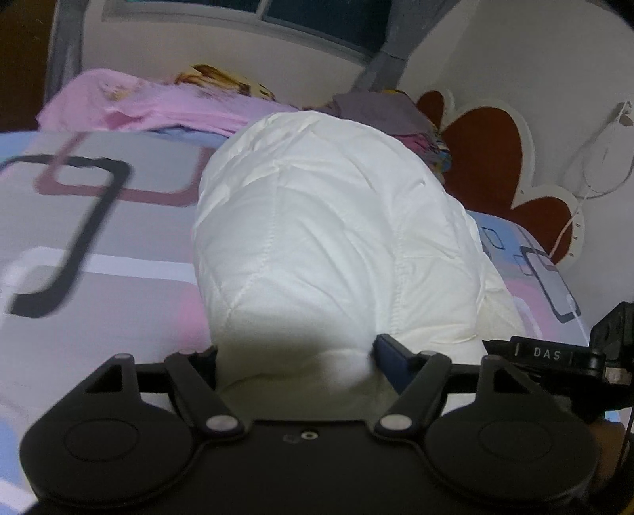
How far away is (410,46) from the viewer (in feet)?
4.450

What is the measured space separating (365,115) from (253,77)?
0.687 meters

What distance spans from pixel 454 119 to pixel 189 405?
1.813 metres

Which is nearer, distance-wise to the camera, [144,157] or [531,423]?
[531,423]

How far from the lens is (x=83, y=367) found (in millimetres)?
166

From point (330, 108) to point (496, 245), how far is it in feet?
4.173

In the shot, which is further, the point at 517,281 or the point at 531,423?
the point at 517,281

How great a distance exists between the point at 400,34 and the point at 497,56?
0.600 meters

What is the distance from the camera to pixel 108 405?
0.057 metres

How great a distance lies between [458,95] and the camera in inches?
55.83

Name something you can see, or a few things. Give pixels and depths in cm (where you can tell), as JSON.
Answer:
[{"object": "white padded garment", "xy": [325, 246]}, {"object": "patterned bedsheet", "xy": [99, 246], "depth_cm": 24.5}, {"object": "red flower-shaped headboard", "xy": [487, 158], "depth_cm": 121.2}]

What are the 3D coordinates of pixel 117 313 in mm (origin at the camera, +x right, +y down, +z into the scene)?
(-166, 39, 213)

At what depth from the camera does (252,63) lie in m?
1.342

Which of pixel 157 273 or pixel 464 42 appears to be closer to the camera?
pixel 157 273

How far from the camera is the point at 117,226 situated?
26.9 cm

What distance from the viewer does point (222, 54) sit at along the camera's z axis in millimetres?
1253

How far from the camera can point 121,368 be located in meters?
0.080

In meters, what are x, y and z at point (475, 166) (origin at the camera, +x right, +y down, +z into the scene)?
(0.844, -0.524, 1.277)
